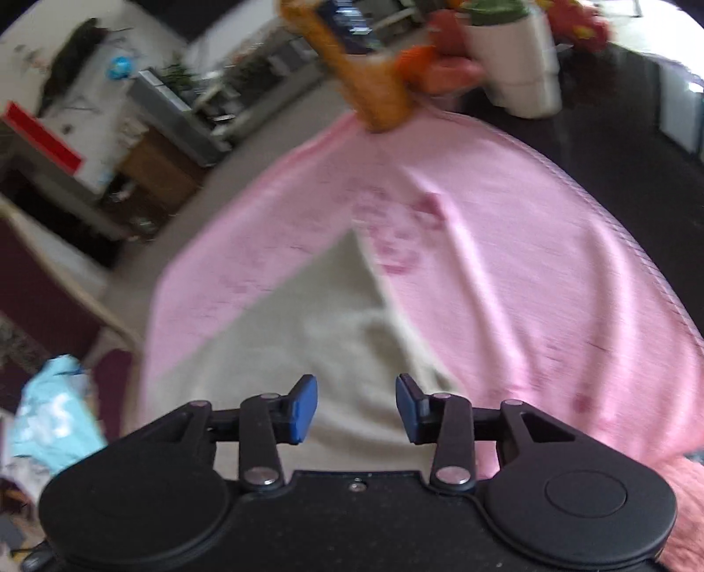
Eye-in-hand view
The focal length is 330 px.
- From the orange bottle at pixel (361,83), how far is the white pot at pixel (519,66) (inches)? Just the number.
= 8.2
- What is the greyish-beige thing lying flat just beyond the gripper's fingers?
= It is a piece of cloth.
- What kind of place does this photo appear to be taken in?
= A cluttered indoor room
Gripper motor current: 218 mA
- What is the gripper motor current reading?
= The gripper motor current is 218 mA.
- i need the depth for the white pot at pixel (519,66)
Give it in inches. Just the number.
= 9.6
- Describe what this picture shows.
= A black gripper with blue fingertips is held over a grey-beige cloth lying on a pink patterned cloth, with a yellow-orange container, a white pot and some reddish round items at the far end and a blurry, cluttered room behind.
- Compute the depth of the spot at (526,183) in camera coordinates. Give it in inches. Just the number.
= 10.6
